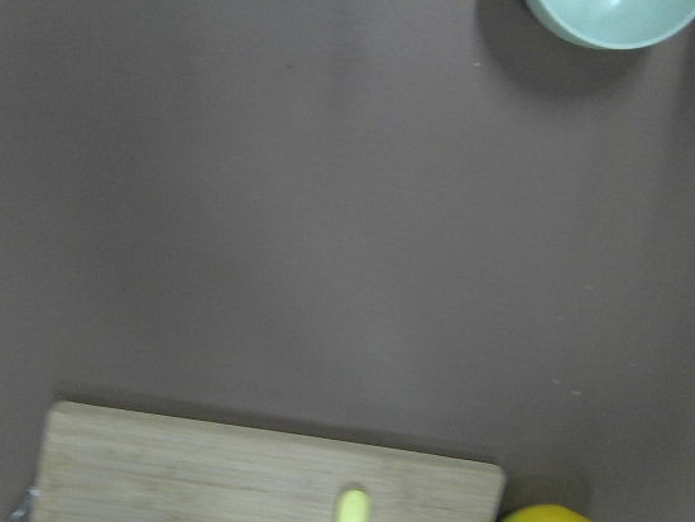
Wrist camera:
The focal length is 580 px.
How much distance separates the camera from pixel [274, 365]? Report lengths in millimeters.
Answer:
Maybe 428 millimeters.
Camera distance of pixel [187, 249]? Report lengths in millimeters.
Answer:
Its depth is about 409 millimeters.
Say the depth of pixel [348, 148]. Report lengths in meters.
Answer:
Around 0.411 meters.
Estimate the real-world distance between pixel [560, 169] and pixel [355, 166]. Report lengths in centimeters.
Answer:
It comes to 15.2 centimeters.
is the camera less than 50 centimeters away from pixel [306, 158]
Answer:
Yes
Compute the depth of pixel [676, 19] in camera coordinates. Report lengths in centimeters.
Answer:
The depth is 37.4 centimeters.
